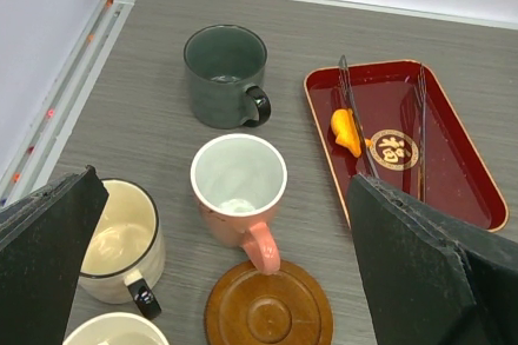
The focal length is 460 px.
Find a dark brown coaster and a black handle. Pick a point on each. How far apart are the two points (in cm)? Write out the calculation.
Dark brown coaster: at (270, 323), depth ≈ 39.7 cm
Black handle: at (144, 299), depth ≈ 35.3 cm
Difference in the image plane ≈ 10.6 cm
Depth difference = 39.7 − 35.3 = 4.4 cm
Total distance = √(difference in the image plane² + depth difference²) = √(10.6² + 4.4²) = 11.5 cm
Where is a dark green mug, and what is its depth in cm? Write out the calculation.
Position in the image: (225, 55)
Edge pixels: (223, 24), (230, 127)
Span in the image = √((230 − 223)² + (127 − 24)²) = 103 px
Real span ≈ 11.5 cm
Depth = focal length × real span ÷ span in the image = 460 × 11.5 ÷ 103 = 51.4 cm
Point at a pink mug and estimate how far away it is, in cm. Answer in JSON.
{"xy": [238, 171], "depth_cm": 44.1}
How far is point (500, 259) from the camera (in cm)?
7.7
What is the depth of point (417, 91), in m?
0.58
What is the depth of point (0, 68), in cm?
51.1
